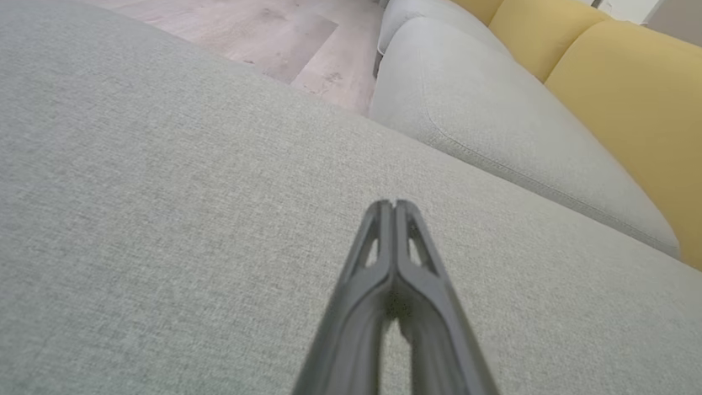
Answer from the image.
true distance point (x=183, y=370) to point (x=235, y=83) = 10.4 inches
distance from point (x=228, y=328) to point (x=484, y=186) = 11.5 inches
camera depth of point (x=183, y=370) = 6.2 inches
